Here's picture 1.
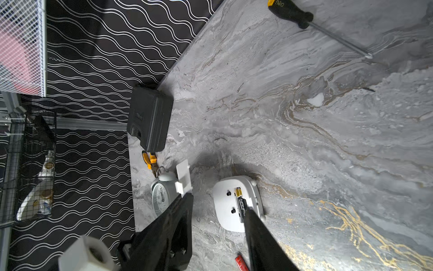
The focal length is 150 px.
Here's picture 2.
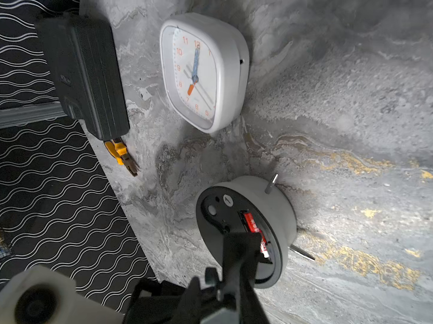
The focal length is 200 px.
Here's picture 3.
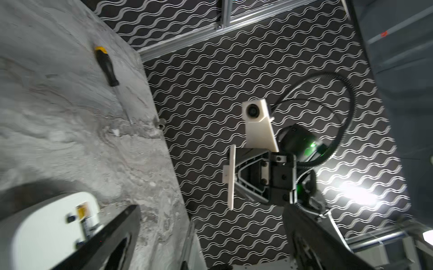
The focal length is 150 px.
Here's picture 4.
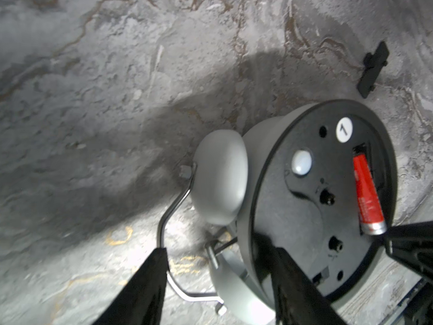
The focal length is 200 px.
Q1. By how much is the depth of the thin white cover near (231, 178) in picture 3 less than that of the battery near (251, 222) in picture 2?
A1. 1.1in

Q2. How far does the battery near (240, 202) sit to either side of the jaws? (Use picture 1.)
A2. Right: 2.2in

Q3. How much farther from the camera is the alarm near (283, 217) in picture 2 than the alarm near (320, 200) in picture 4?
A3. 3.5in

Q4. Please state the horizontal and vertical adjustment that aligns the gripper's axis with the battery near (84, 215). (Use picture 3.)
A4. Left: 6.2in, down: 3.4in

